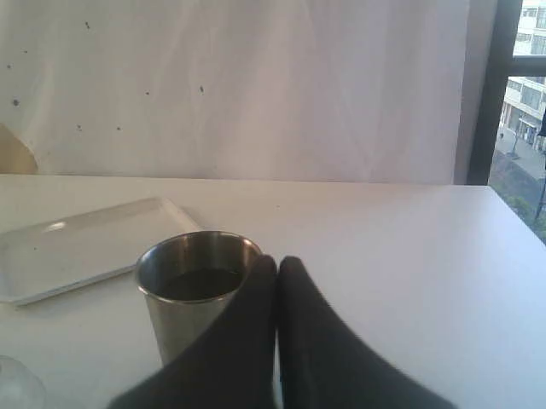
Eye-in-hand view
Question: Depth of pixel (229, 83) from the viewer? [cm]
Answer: approx. 70.5cm

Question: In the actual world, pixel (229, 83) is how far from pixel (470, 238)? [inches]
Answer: approx. 17.1in

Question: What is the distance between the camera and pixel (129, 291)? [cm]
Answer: approx. 46.6cm

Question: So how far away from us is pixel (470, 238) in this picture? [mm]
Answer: approx. 556mm

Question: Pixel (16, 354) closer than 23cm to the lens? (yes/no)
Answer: no

